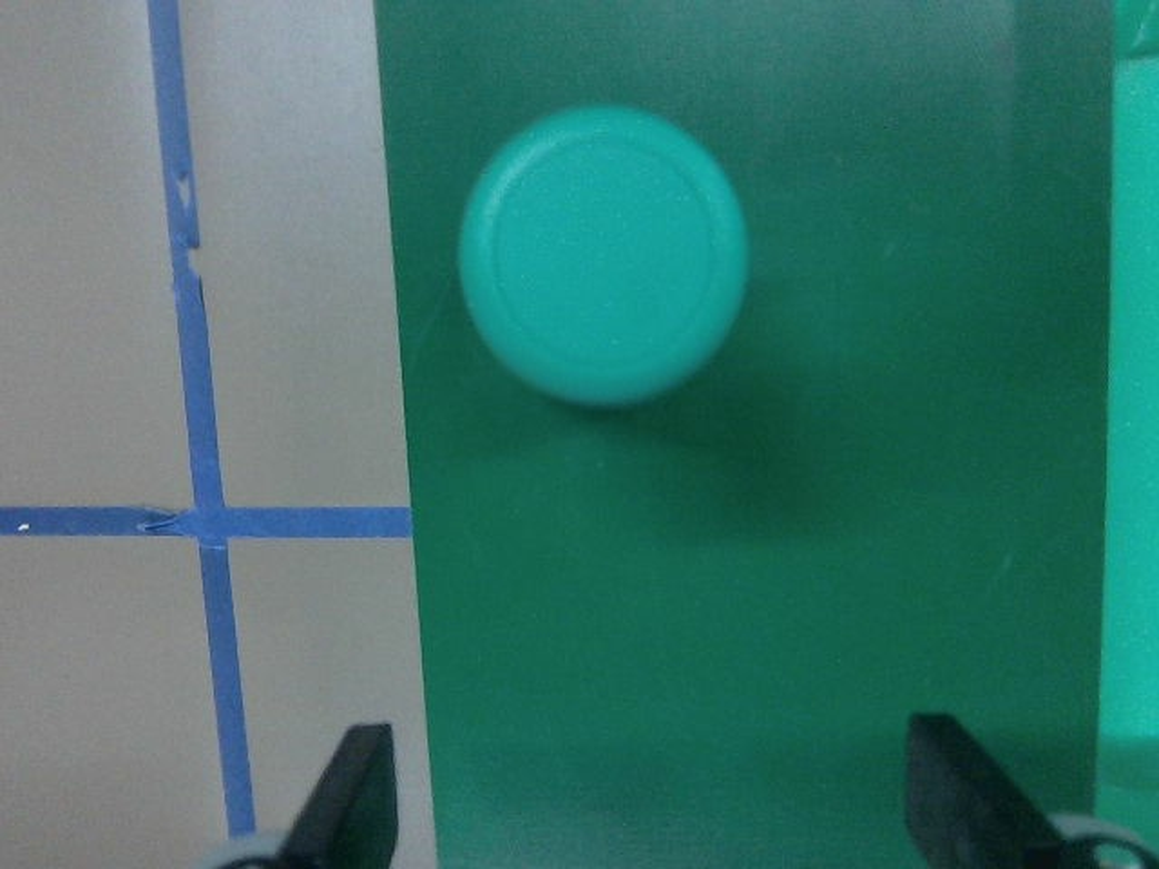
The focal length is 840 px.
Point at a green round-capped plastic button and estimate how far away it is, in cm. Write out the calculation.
Location: (602, 254)
Opposite edges: (603, 107), (603, 404)
Span in pixels = 404 - 107 = 297 px
Physical span: about 5.3 cm
Distance = focal length * physical span / span in pixels = 840 * 5.3 / 297 = 15.0 cm
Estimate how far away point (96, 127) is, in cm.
26.3
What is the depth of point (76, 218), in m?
0.27
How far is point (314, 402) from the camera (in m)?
0.27
